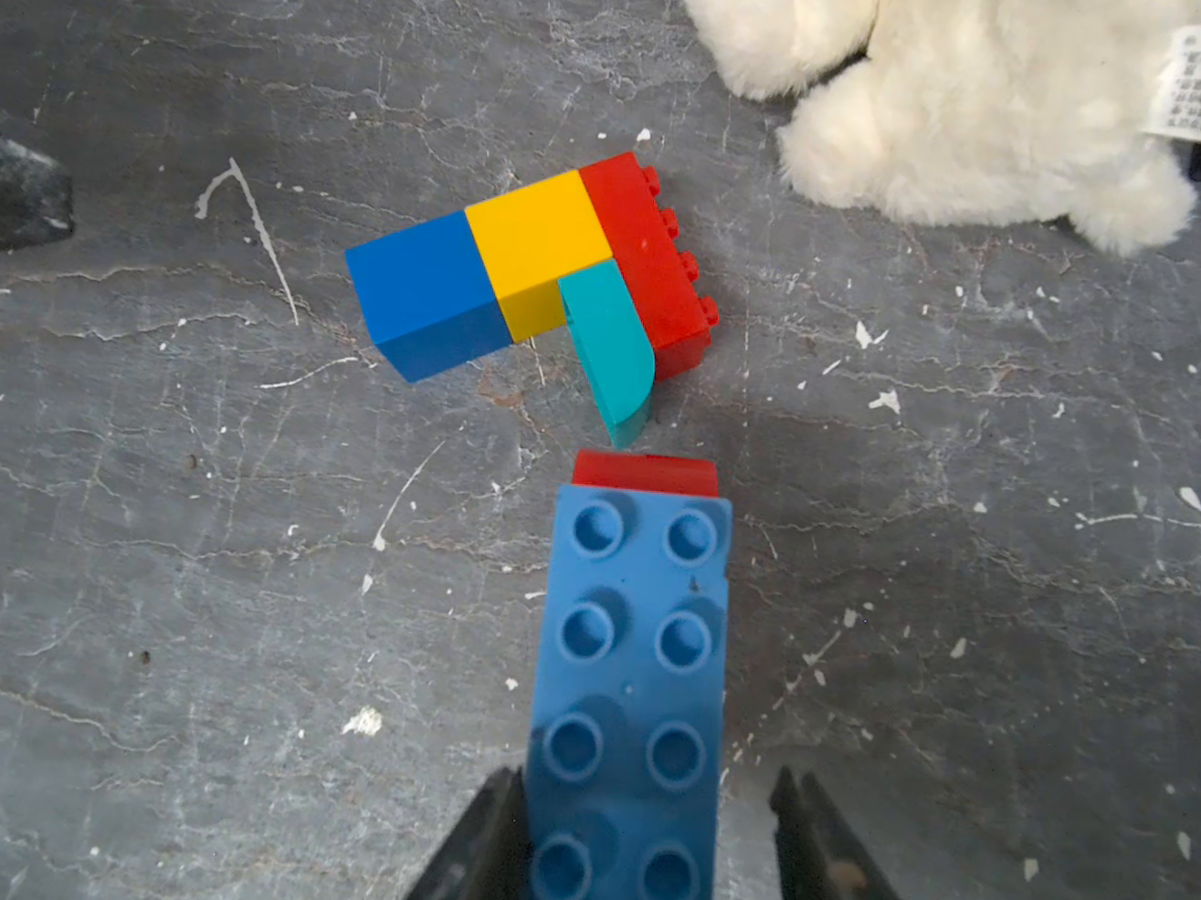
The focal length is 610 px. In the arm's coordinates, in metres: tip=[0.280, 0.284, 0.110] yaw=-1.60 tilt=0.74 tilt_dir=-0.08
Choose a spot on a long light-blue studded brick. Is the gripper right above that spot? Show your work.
Long light-blue studded brick: pixel (631, 707)
Where the gripper would land: (664, 799)
Error right in the image ≈ -0.005 m
Error up in the image ≈ 0.013 m
Image right, in the arm's axes = (cos(yaw), sin(yaw)) = (cos(-1.60), sin(-1.60)) = (-0.029, -1.000)
Image up, in the arm's axes = (-sin(yaw), cos(yaw)) = (1.000, -0.029)
Move = error right * image right + error up * image up = -0.005 * (-0.029, -1.000) + 0.013 * (1.000, -0.029) = (0.013, 0.005) m
Target = tip + move = (0.280, 0.284) + (0.013, 0.005) = (0.293, 0.289) m
Distance to move = sqrt(0.013^2 + 0.005^2) = 0.014 m
Lined up (within 0.02 m)? 0.014 < 0.02, so yes
